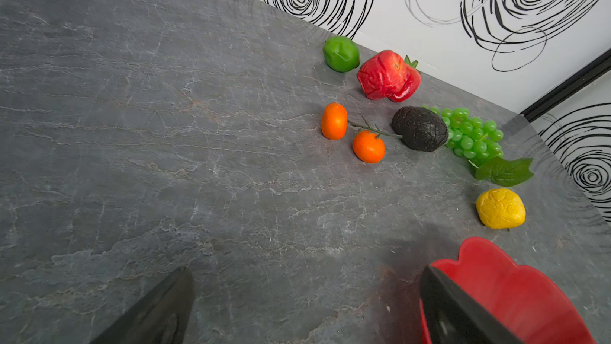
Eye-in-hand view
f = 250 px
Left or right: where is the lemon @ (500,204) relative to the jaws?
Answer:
right
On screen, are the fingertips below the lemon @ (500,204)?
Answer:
yes
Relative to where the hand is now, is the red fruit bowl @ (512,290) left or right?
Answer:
right
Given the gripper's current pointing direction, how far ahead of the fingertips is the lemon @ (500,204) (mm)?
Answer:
198mm
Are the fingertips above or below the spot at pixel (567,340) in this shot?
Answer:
above
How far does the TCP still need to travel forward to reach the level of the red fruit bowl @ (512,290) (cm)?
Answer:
10.3cm
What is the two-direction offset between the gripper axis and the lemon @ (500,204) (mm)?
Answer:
right 264mm / down 142mm
